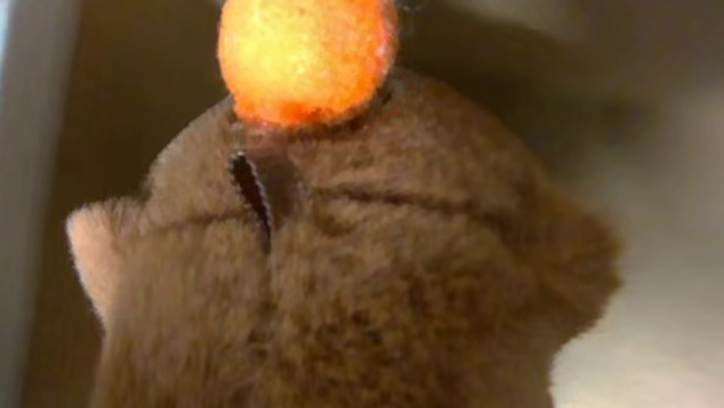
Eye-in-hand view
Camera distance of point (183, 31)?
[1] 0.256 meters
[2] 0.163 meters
2

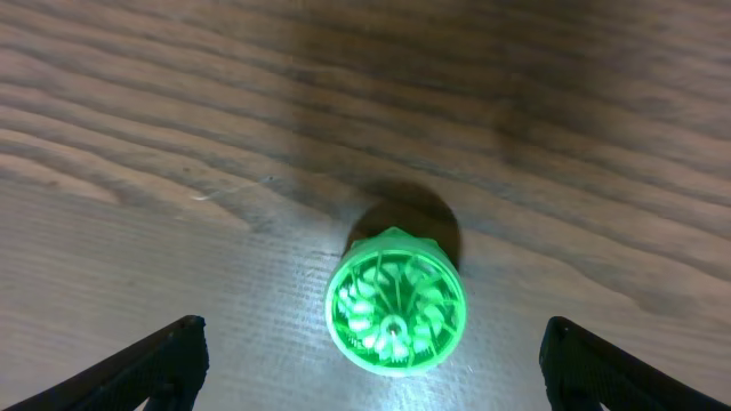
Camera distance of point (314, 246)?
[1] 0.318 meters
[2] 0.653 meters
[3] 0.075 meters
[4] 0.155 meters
4

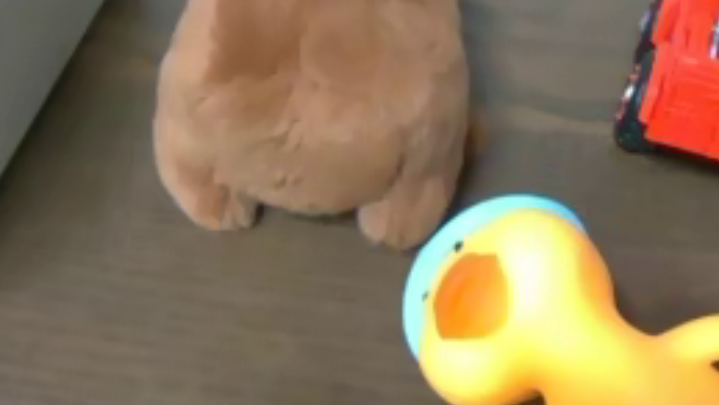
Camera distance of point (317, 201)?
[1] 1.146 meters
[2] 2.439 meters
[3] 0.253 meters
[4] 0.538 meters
3

